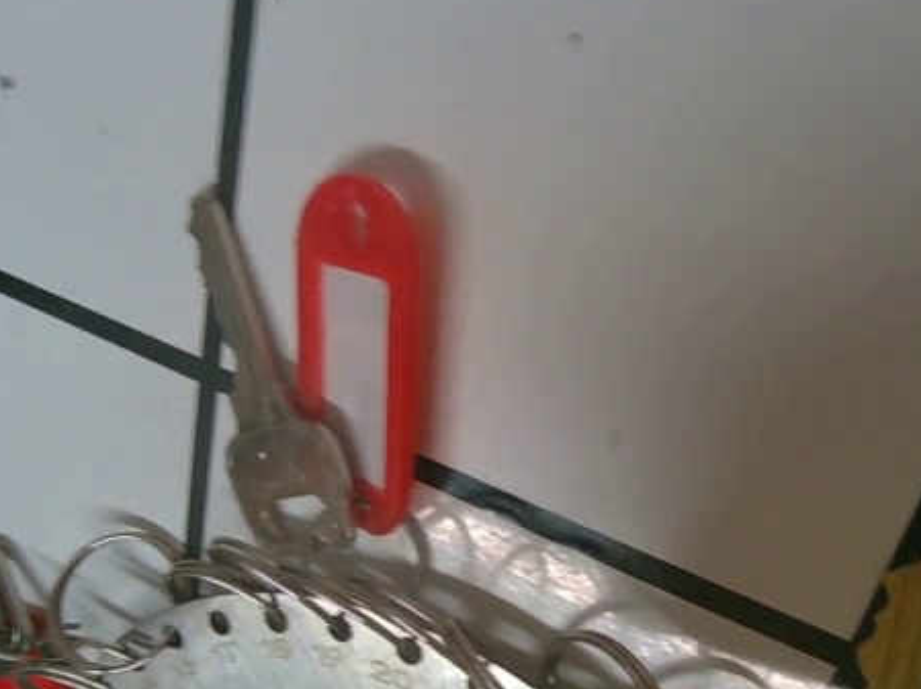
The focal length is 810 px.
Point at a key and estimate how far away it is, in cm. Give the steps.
Pixel: (285, 461)
Edges: (197, 197), (315, 550)
Apparent size = √((315 − 197)² + (550 − 197)²) = 372 px
Physical size ≈ 5.4 cm
Distance from the camera = focal length × physical size ÷ apparent size = 810 × 5.4 ÷ 372 = 11.8 cm
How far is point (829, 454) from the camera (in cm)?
9.2
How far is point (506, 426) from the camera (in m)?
0.11
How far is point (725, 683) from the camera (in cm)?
10.5
